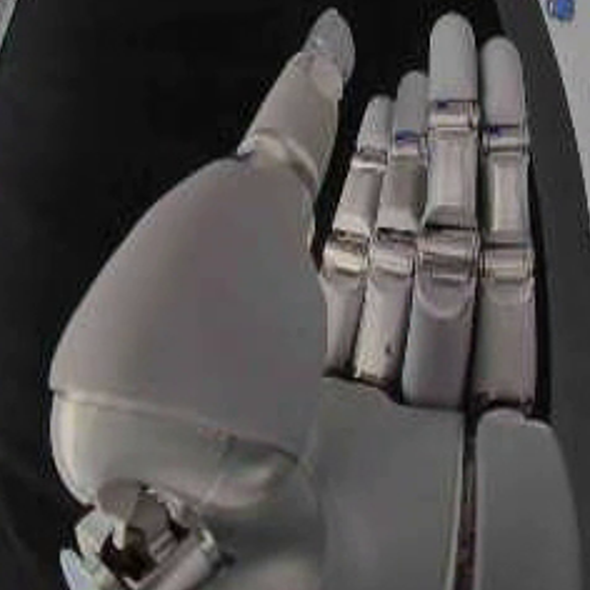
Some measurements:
Let me know the depth of the point at 3,53. I need it in cm. Digits only.
100.7
How far away from the viewer does the point at 11,28 sit in cm? Digits only.
101.5
distance from the point at 3,53 to the point at 28,408 in cm? Digits only.
124.2
what's the real distance the point at 251,101 to the point at 66,296
I need it in cm. Digits only.
64.9
What distance separates the point at 251,101 from the camera in cm? Digits only.
71.4
What's the camera's distance to the point at 28,408 in cm? Digits only.
82.2
Checking: how far is the point at 71,28 from the point at 11,28 in cm? Digits only.
55.4
Taking 190cm as the threshold, is the point at 66,296 beyond it from the camera? Return a boolean.
False
